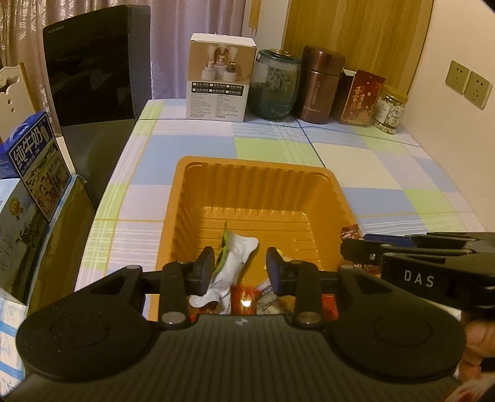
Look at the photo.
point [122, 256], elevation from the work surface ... 0.0 centimeters
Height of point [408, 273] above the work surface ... 15.0 centimeters
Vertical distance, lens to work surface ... 24.1 centimeters
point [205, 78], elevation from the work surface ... 10.2 centimeters
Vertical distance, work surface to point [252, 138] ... 0.0 centimeters
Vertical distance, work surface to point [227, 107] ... 3.6 centimeters
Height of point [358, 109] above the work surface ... 5.9 centimeters
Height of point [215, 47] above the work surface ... 17.1 centimeters
